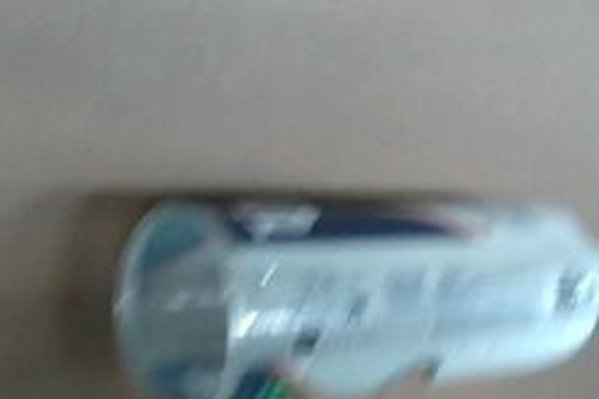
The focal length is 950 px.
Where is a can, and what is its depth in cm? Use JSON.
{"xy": [254, 302], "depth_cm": 30.2}
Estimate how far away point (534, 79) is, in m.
0.45
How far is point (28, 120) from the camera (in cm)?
30.4
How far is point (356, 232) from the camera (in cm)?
34.0
